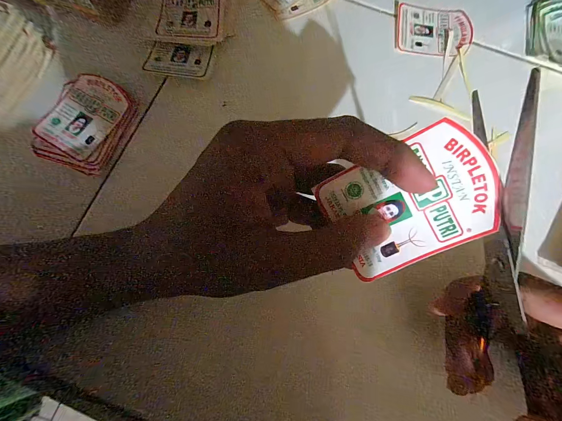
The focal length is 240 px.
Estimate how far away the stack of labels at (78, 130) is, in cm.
19.8
